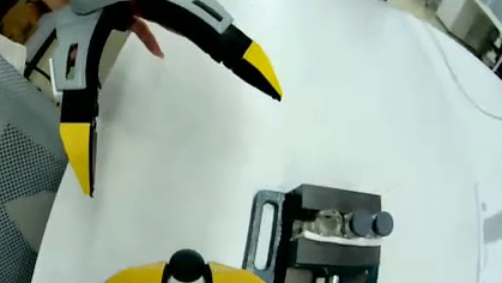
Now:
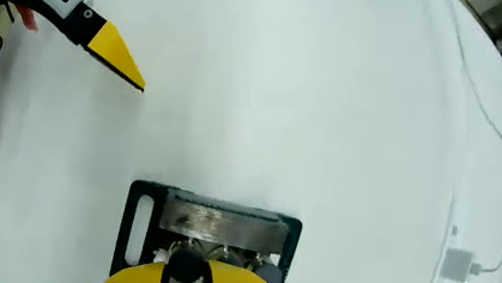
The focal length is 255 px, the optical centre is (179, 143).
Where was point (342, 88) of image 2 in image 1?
[376, 114]
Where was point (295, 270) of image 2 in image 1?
[382, 250]
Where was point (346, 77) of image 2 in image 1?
[377, 106]
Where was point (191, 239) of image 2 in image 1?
[325, 212]
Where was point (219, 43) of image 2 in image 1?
[293, 91]
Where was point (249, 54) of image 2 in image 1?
[314, 97]
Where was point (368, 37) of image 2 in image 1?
[383, 77]
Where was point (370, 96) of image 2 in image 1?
[395, 117]
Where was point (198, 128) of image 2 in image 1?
[294, 150]
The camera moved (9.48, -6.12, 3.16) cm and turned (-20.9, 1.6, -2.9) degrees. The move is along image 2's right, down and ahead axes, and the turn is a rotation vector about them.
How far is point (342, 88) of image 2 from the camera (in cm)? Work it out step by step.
Match in image 1: (376, 114)
Lens distortion: too large to triangulate
Depth ≈ 19.7 cm
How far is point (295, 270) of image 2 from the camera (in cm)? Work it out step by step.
Match in image 1: (382, 250)
Lens distortion: too large to triangulate
Depth ≈ 17.9 cm
